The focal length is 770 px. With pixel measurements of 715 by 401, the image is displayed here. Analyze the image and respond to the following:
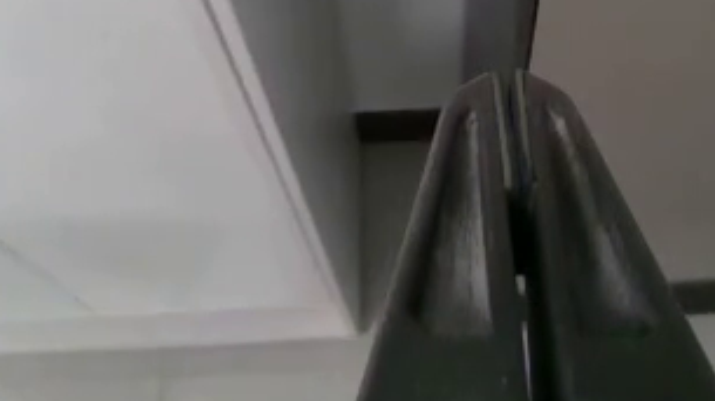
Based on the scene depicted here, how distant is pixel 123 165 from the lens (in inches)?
23.85

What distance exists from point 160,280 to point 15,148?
0.294m

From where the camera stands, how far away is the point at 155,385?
107.4 cm

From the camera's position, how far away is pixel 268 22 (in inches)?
20.84

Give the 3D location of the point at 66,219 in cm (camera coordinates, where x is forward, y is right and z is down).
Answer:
(70.6, -24.8, 1.5)

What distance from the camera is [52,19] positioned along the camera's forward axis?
44.1cm

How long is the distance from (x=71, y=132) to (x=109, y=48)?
11.6cm

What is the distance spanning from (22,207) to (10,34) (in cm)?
25.9

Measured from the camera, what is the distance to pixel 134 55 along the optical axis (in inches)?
18.52

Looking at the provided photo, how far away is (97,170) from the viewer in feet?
2.005

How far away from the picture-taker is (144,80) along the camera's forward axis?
1.632 feet

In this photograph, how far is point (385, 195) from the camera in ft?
3.750

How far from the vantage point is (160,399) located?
3.501 feet

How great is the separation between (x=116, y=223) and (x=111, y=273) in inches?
5.31

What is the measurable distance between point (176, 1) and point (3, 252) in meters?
0.454

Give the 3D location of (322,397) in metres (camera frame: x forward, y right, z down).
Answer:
(1.049, -0.042, 0.257)

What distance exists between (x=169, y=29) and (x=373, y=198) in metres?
0.711

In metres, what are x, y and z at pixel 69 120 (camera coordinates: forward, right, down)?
(0.543, -0.191, -0.055)
